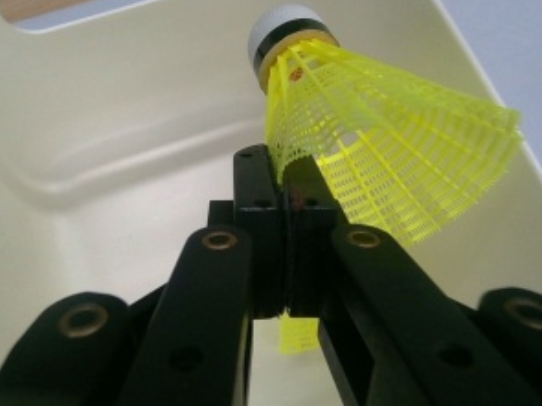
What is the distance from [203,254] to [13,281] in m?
0.200

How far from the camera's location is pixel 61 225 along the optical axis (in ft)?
0.757

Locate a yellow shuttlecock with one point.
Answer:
[373, 140]

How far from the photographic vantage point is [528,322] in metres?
0.063

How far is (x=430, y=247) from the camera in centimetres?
25.1

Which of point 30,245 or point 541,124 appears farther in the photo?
point 541,124

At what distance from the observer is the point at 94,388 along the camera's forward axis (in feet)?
0.162

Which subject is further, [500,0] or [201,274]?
[500,0]

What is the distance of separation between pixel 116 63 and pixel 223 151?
0.266ft

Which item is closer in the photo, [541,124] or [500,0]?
[541,124]

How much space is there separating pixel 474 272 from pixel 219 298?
0.751 ft

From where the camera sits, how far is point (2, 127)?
200 millimetres

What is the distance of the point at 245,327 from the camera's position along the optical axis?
62mm

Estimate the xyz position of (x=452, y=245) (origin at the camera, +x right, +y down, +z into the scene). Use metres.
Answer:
(0.112, 0.026, 0.253)

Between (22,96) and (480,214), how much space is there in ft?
0.895

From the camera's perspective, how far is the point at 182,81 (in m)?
0.235

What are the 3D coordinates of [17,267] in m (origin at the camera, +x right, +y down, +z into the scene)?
(-0.146, 0.037, 0.220)

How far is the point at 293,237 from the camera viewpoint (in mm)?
88
